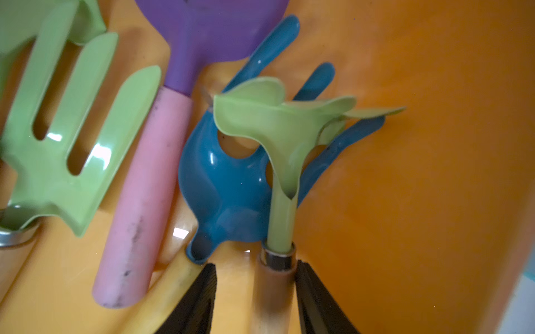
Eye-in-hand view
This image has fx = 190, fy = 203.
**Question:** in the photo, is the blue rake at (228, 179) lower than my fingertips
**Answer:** no

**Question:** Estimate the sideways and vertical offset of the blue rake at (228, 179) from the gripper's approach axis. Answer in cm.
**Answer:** 1.8 cm left, 3.6 cm up

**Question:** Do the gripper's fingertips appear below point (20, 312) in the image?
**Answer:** no

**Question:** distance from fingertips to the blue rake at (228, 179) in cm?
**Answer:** 4.8 cm

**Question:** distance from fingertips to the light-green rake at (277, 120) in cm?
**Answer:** 7.1 cm

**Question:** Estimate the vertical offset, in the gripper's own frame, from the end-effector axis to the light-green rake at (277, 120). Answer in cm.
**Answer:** 6.7 cm up

